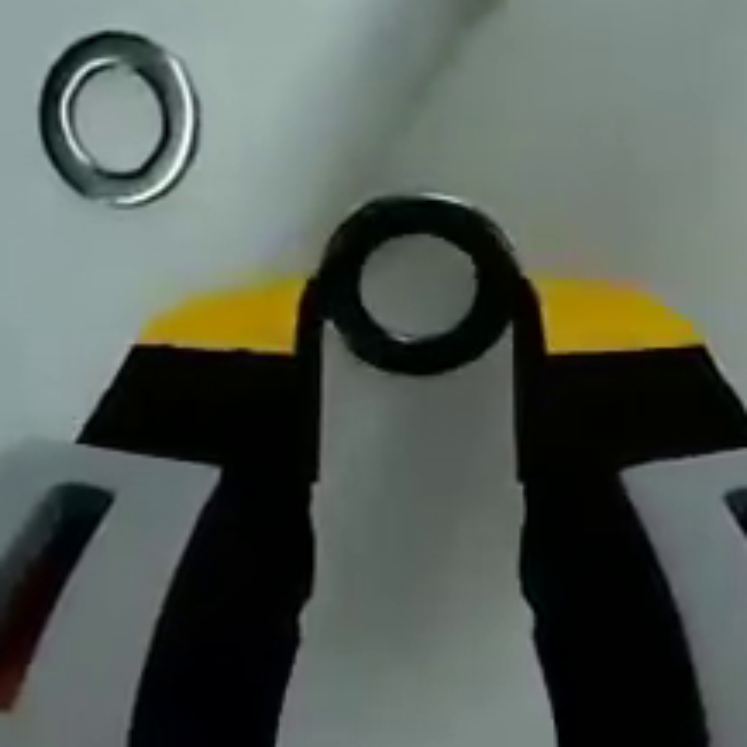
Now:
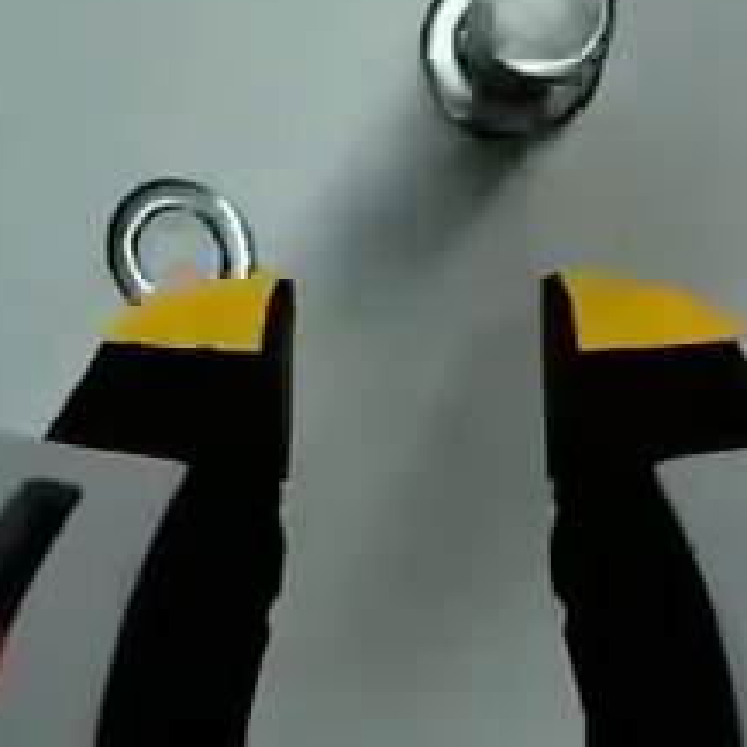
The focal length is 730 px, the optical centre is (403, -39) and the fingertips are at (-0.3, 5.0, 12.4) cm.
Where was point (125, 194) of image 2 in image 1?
[60, 55]
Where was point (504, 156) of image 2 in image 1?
[482, 3]
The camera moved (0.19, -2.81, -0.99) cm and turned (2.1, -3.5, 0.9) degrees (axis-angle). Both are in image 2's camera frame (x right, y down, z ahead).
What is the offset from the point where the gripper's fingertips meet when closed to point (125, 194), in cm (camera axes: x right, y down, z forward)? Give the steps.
In image 1: (60, 55)
Lens distortion: too large to triangulate
Depth by eye ≈ 15.5 cm
Right of the camera ≈ -6.5 cm
Down from the camera ≈ 5.4 cm
From the fingertips = (right, down, depth) - fingertips = (-6.5, 5.4, 15.5) - (-0.3, 5.0, 12.4) = (-6.2, 0.4, 3.1) cm
Is that point where the fingertips would close? no
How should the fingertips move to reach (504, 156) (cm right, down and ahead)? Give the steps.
In image 1: (482, 3)
Lens distortion: small
Corrected for the turn = (482, 3) rotated by (-2.1, 3.5, -0.9) degrees = (529, 29)
Shift in y = 29 - 156 = -127 px
Pixels from centre = 29 - (-39) = 68 px
Depth = (focal length × move down - pixels from centre × move ahead) / shift = (730 × (-2.81) - 68 × (-0.99)) / (-127) = (-2051.3 - (-67.32)) / (-127) = -1983.98 / (-127) = 15.6 cm
Right of the camera = (x - centre x) × depth / focal length = (504 - 403) × 15.6 / 730 = 2.2 cm
Down from the camera = (y - centre y) × depth / focal length = (156 - (-39)) × 15.6 / 730 = 4.2 cm
From the fingertips = (right, down, depth) - fingertips = (2.2, 4.2, 15.6) - (-0.3, 5.0, 12.4) = (2.5, -0.8, 3.2) cm
Is that point where the fingertips would close? no
